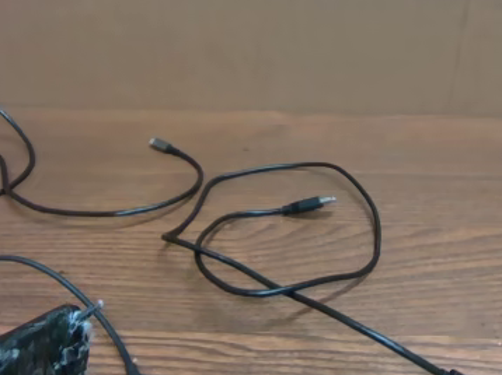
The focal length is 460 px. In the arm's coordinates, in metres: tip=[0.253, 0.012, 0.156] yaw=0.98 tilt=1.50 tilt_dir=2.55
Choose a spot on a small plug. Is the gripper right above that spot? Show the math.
Small plug: at (316, 202)
Where the gripper would land: below the picture
Offset right in the picture ≈ 0.003 m
Offset up in the picture ≈ 0.283 m
Picture right, in the arm's axes = (cos(yaw), sin(yaw)) = (cos(0.98), sin(0.98)) = (0.557, 0.830)
Picture up, in the arm's axes = (-sin(yaw), cos(yaw)) = (-0.830, 0.557)
Move = offset right × picture right + offset up × picture up = 0.003 × (0.557, 0.830) + 0.283 × (-0.830, 0.557) = (-0.233, 0.160) m
Target = tip + move = (0.253, 0.012) + (-0.233, 0.160) = (0.020, 0.172) m
Distance to move = √((-0.233)² + 0.160²) = 0.283 m
Lined up (within 0.02 m)? 0.283 ≥ 0.02, so no
